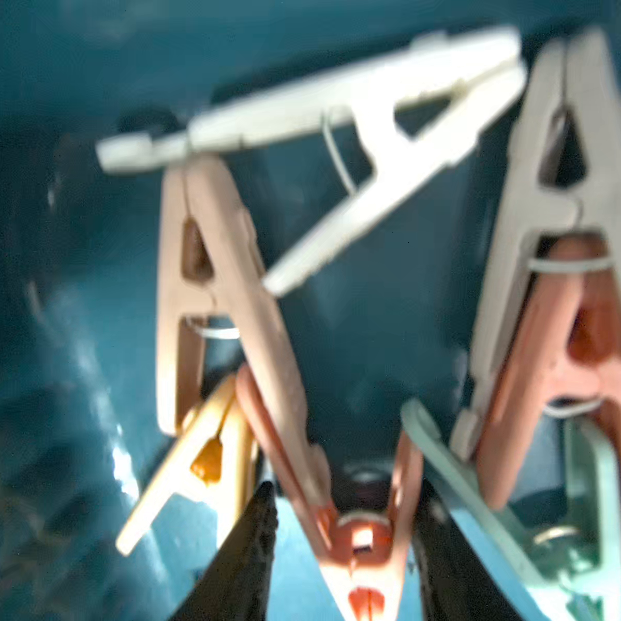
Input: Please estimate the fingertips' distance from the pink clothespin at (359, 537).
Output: Around 1.0 cm.
